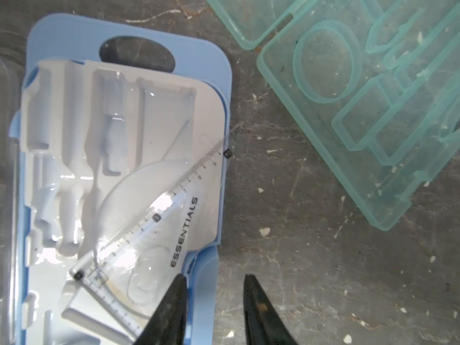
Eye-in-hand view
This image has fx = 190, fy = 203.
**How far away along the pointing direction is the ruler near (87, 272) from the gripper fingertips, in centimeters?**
About 0.6 cm.

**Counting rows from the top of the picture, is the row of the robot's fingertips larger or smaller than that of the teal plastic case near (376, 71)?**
The row number is larger for the robot's fingertips.

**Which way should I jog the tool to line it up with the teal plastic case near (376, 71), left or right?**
Easy: right.

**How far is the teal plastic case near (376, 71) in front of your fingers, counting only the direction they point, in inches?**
The teal plastic case near (376, 71) is 3.7 in ahead.

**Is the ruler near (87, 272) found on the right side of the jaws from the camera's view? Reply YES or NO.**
NO

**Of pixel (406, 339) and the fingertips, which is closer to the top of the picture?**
The fingertips are closer to the top edge than pixel (406, 339).

